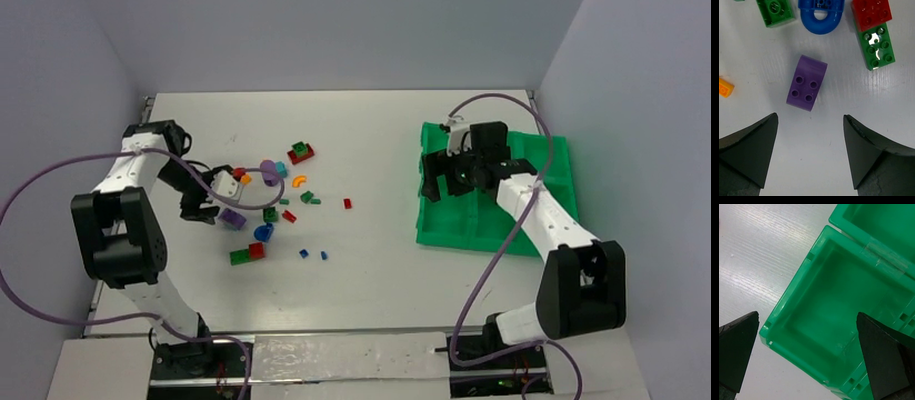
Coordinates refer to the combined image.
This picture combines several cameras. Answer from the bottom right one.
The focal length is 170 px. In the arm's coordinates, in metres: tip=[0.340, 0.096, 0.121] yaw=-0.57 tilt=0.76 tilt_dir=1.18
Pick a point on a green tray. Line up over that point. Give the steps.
Green tray: at (794, 280)
Where the gripper would land: (822, 297)
Offset right in the picture ≈ -0.020 m
Offset up in the picture ≈ 0.030 m
Picture right, in the arm's axes = (cos(yaw), sin(yaw)) = (cos(-0.57), sin(-0.57)) = (0.842, -0.540)
Picture up, in the arm's axes = (-sin(yaw), cos(yaw)) = (0.540, 0.842)
Move = offset right * picture right + offset up * picture up = -0.020 * (0.842, -0.540) + 0.030 * (0.540, 0.842) = (-0.001, 0.036) m
Target = tip + move = (0.340, 0.096) + (-0.001, 0.036) = (0.339, 0.132) m
Length of the move = sqrt((-0.001)^2 + 0.036^2) = 0.036 m
Lined up to begin with (within 0.02 m)? 0.036 >= 0.02, so no
